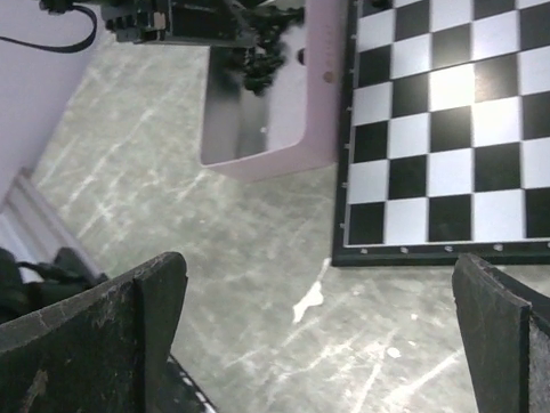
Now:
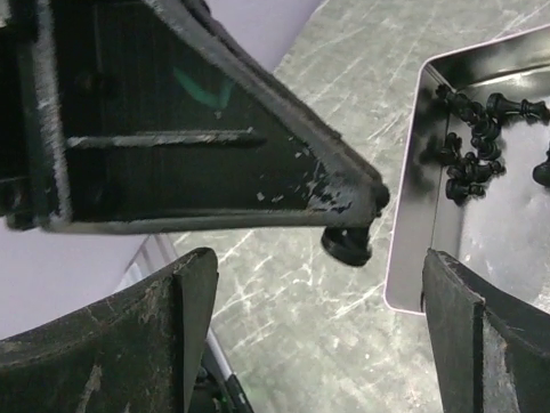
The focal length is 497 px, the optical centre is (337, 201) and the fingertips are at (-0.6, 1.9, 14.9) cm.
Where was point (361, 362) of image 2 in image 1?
[198, 227]
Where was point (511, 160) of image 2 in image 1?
[290, 54]
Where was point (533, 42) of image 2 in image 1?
out of view
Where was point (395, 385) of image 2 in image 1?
[222, 234]
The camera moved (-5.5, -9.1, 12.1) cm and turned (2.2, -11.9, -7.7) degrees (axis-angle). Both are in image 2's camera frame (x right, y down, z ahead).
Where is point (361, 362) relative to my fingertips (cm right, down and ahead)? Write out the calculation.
Match in image 1: (198, 227)
Lens distortion: small
Without the rotation = (198, 227) rotated by (-2.2, 11.9, 7.7) degrees = (301, 233)
Parallax in y = 233 - 362 = -129 px
Pixels from centre = 233 - 201 = 32 px
Depth = (focal length × move down - pixels from centre × move ahead) / parallax = (497 × (-9.1) - 32 × 12.1) / (-129) = (-4522.7 - 387.2) / (-129) = -4909.9 / (-129) = 38.1 cm
Right of the camera = (x - centre x) × depth / focal length = (361 - 337) × 38.1 / 497 = 1.8 cm
Down from the camera = (y - centre y) × depth / focal length = (362 - 201) × 38.1 / 497 = 12.3 cm
Offset = (right, down, depth) - fingertips = (1.8, 12.3, 38.1) - (-0.6, 1.9, 14.9) = (2.4, 10.4, 23.2) cm
Would closing now pinch that exact spot? no
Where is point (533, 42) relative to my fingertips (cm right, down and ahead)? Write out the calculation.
Match in image 1: out of view, so can't triangulate
Estimated depth ≈ 33.2 cm
Right of the camera = (x - centre x) × depth / focal length = (533 - 337) × 33.2 / 497 = 13.1 cm
Down from the camera = (y - centre y) × depth / focal length = (42 - 201) × 33.2 / 497 = -10.6 cm
Offset = (right, down, depth) - fingertips = (13.1, -10.6, 33.2) - (-0.6, 1.9, 14.9) = (13.7, -12.5, 18.3) cm
Would closing now pinch that exact spot? no
